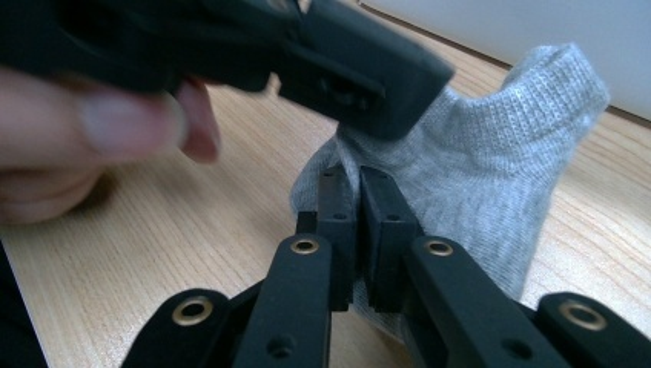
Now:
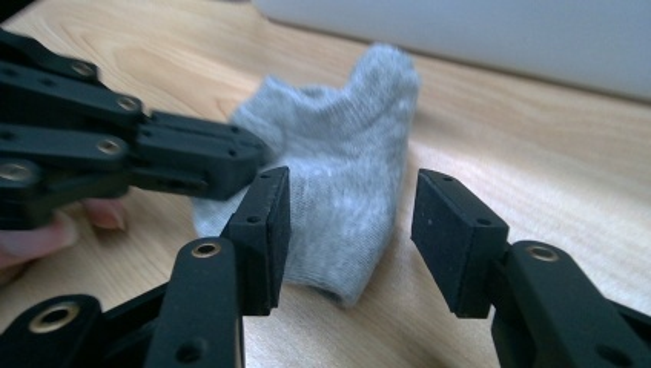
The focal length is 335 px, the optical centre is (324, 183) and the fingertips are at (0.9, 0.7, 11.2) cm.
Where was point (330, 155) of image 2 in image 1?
[470, 175]
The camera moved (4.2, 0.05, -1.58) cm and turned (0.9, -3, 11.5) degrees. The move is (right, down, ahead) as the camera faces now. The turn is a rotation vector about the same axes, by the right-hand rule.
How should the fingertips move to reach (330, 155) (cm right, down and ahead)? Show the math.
In image 1: (470, 175)
Lens distortion: small
Corrected for the turn = (470, 175) rotated by (-0.9, 3, -11.5) degrees = (487, 149)
Shift in x = 487 - 330 = 157 px
Pixels from centre = 487 - 324 = 163 px
Depth = (focal length · move right - pixels from centre · move ahead) / shift = (335 · 4.2 - 163 · (-1.58)) / 157 = (1407 - (-257.54)) / 157 = 1664.54 / 157 = 10.6 cm
Right of the camera = (x - centre x) · depth / focal length = (330 - 324) · 10.6 / 335 = 0.2 cm
Down from the camera = (y - centre y) · depth / focal length = (155 - 183) · 10.6 / 335 = -0.9 cm
From the fingertips = (right, down, depth) - fingertips = (0.2, -0.9, 10.6) - (0.9, 0.7, 11.2) = (-0.7, -1.6, -0.6) cm
Would the fingertips close on that exact spot? maybe
